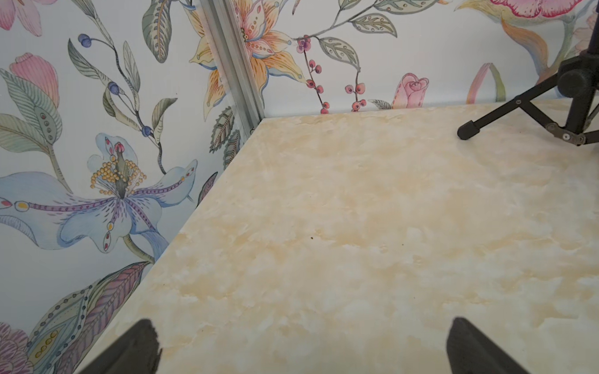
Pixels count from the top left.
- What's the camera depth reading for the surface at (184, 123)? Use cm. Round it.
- approx. 42 centimeters
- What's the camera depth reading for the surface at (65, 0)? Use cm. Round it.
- approx. 27 centimeters
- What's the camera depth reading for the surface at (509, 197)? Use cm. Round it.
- approx. 27 centimeters
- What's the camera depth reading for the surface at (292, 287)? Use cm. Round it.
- approx. 25 centimeters
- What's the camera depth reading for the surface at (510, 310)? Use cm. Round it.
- approx. 20 centimeters
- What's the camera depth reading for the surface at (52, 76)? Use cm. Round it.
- approx. 27 centimeters
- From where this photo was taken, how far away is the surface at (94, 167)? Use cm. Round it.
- approx. 31 centimeters
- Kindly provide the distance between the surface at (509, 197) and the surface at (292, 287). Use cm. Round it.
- approx. 21 centimeters
